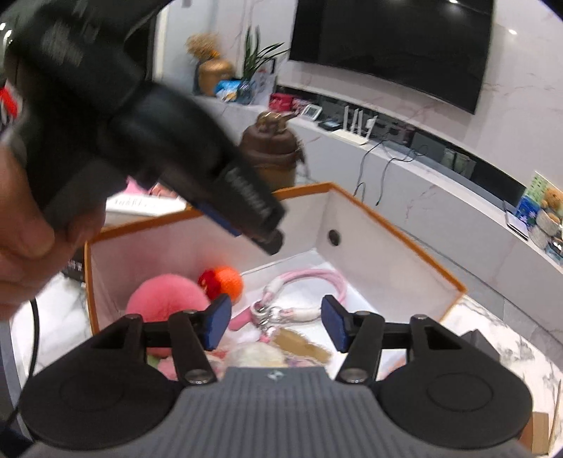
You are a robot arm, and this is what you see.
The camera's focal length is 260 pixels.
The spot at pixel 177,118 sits 2.6 inches from the camera.
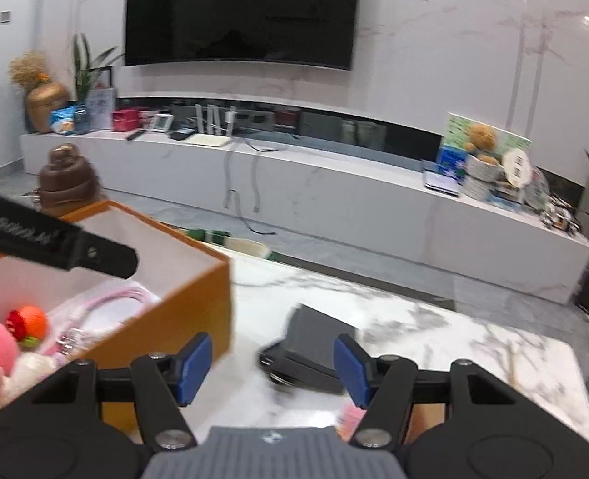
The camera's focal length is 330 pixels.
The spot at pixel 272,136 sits 61.1 inches from the camera.
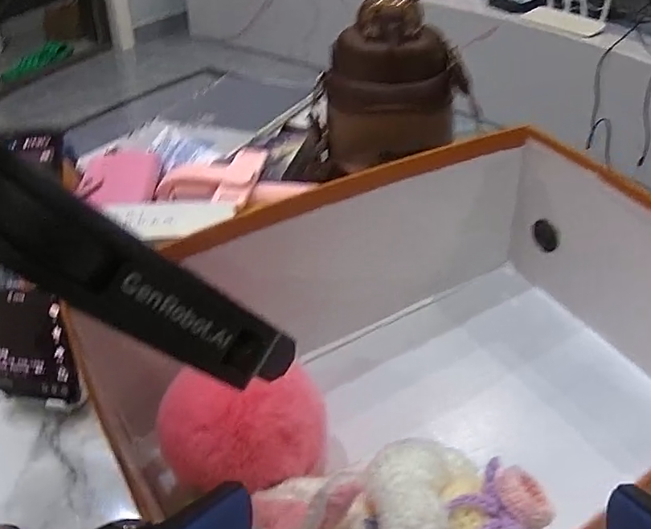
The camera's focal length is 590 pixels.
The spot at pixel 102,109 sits 76.7 inches from the camera.
